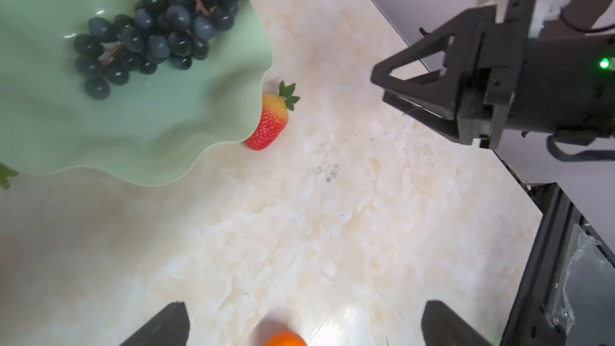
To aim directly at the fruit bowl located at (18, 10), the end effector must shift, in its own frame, up.
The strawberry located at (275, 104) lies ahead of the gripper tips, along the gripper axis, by 8 in.
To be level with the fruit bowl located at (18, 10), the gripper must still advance 7 in.
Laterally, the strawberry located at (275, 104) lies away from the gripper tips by 1 in left.
